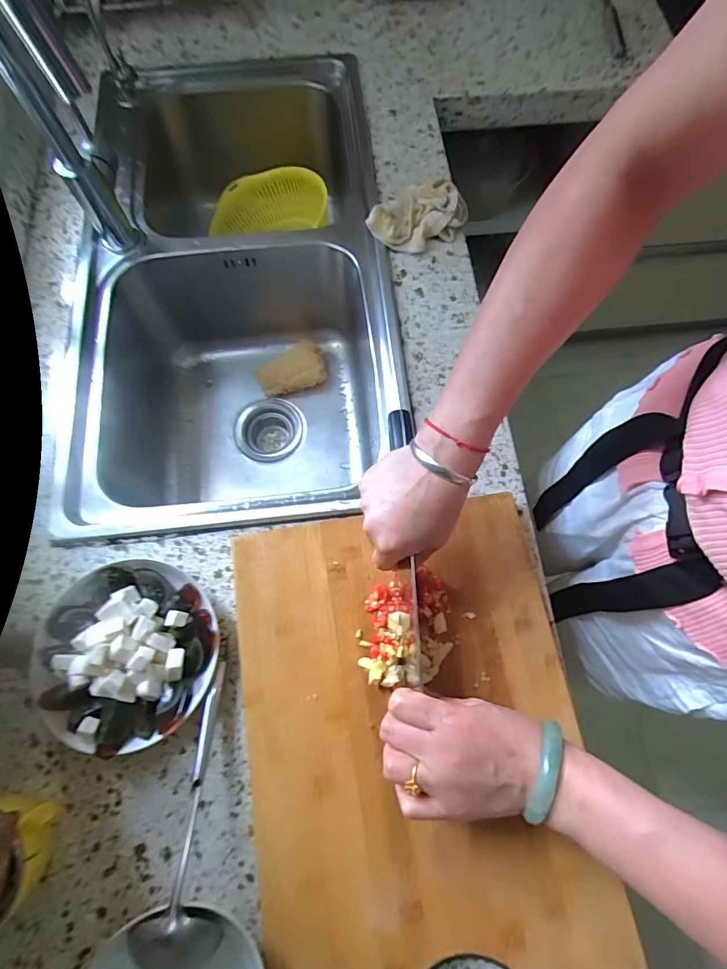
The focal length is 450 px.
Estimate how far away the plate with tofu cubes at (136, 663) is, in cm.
42.3
